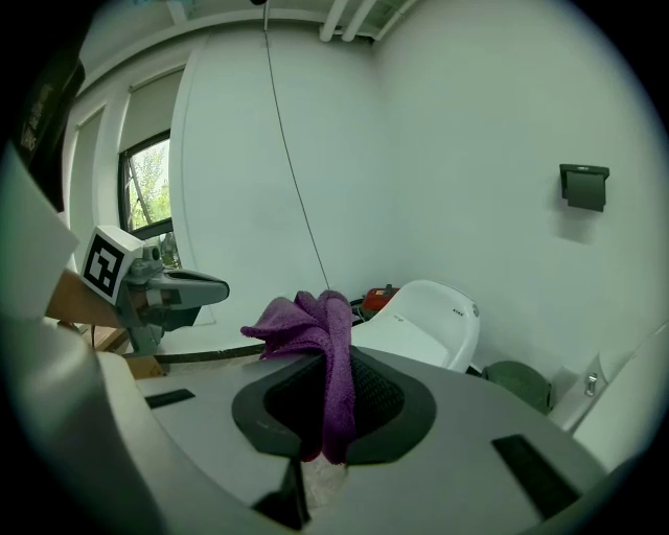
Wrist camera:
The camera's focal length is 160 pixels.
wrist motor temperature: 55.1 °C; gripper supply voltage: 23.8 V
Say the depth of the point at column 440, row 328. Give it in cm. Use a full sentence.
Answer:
From the lens, the point at column 440, row 328 is about 52.1 centimeters away.
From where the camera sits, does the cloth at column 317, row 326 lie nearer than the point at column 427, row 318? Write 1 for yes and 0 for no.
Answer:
1
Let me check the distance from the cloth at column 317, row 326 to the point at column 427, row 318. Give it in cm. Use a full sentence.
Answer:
The real-world distance between the cloth at column 317, row 326 and the point at column 427, row 318 is approximately 64.2 centimeters.
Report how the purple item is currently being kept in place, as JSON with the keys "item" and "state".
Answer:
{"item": "purple cloth", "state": "held in the gripper"}
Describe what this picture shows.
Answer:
A wide-angle view of a white-walled room shows a gripper holding a purple cloth, with a white seat behind it, a dark holder on the right wall, a window on the left and another gripper-like device bearing a black-and-white marker.
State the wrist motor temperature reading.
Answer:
55.1 °C
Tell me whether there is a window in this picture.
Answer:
Yes, on the left.
